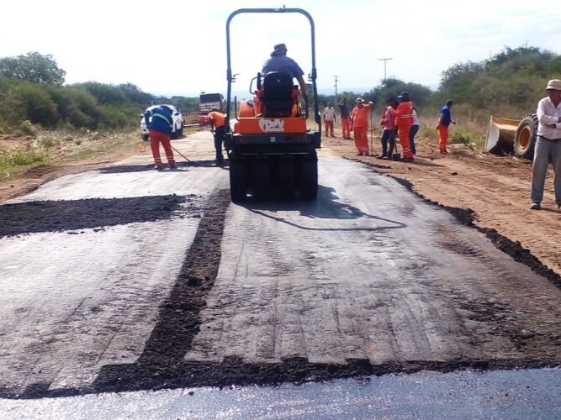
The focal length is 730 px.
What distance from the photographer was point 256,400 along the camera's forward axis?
168 inches

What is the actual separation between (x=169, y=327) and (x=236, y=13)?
7.42 m

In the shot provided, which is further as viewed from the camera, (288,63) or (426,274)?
(288,63)

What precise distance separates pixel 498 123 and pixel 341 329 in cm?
1711

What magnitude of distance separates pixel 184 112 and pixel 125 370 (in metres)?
41.7

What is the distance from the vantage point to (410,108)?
19.2 metres

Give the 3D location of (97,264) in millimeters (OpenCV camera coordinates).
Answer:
(-1840, 547, 7325)

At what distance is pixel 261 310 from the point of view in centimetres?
575

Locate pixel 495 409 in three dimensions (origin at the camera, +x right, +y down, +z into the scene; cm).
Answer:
(122, 113, 409)

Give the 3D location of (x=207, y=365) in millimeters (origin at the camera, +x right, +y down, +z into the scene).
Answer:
(-479, 1020, 4740)

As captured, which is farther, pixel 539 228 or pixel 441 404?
pixel 539 228

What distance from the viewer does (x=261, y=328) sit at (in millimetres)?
5358

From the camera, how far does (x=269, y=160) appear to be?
37.5 feet

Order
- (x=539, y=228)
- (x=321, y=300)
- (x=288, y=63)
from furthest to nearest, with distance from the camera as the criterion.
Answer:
(x=288, y=63), (x=539, y=228), (x=321, y=300)

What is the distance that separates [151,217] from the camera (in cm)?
975

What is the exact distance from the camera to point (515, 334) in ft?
16.9

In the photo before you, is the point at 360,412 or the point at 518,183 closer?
the point at 360,412

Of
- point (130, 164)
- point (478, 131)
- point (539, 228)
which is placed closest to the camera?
point (539, 228)

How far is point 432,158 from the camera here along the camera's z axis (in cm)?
2003

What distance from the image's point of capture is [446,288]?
6183 mm

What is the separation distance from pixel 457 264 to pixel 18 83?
144 ft

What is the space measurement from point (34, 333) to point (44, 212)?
554 centimetres

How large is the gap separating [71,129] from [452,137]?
86.6 ft
